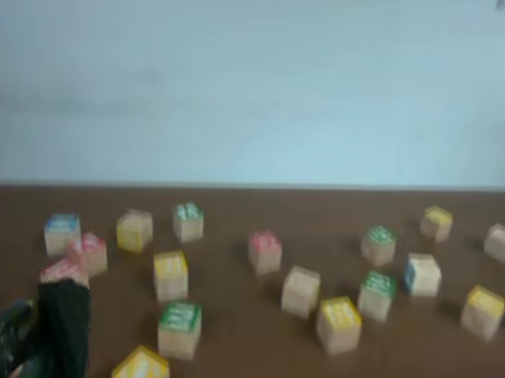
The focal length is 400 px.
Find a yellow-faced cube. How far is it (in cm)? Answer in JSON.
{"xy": [171, 272], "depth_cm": 41.4}
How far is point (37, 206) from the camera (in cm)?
55.3
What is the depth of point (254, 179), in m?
0.682
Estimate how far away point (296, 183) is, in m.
0.700
